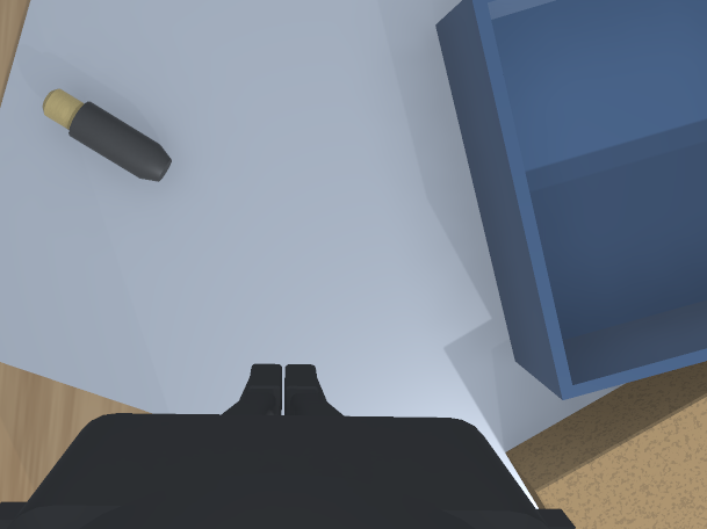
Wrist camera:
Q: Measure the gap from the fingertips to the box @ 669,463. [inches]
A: approx. 7.1 inches
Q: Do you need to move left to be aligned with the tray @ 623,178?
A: no
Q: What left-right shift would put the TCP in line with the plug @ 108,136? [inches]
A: 2.7 inches to the left
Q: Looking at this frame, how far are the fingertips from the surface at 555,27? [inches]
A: approx. 7.5 inches
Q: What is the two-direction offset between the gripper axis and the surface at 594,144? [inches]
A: 5.0 inches to the right, then 2.5 inches up
